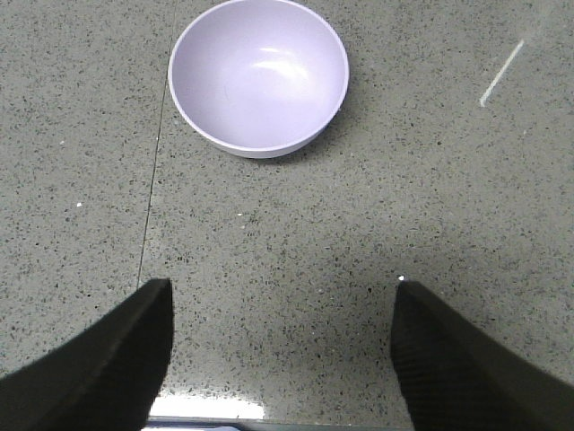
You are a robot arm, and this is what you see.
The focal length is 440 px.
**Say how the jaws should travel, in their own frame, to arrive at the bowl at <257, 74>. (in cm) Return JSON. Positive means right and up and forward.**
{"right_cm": -2.2, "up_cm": 3.6, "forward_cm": 29.2}

